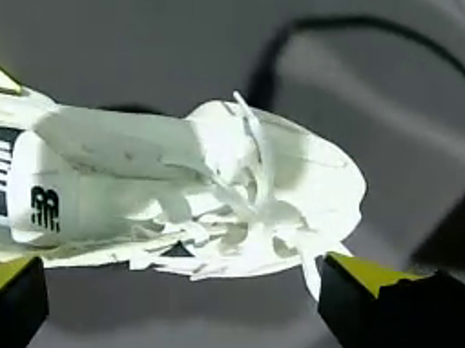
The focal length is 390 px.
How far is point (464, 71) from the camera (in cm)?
29.9
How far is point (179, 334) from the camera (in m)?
0.26
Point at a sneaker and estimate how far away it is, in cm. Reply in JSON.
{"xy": [119, 181], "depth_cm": 17.1}
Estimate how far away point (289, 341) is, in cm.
27.6
